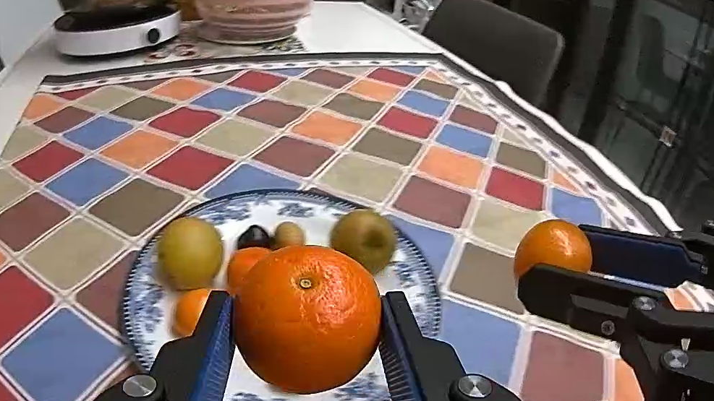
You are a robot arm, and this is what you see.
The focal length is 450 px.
est. distance the large round orange at (309, 304) to the yellow-green round fruit at (188, 246) (centimetres): 19.5
width (the large round orange at (309, 304)) (centimetres): 3.5
distance from camera to the yellow-green round fruit at (188, 246) (centimetres): 27.8
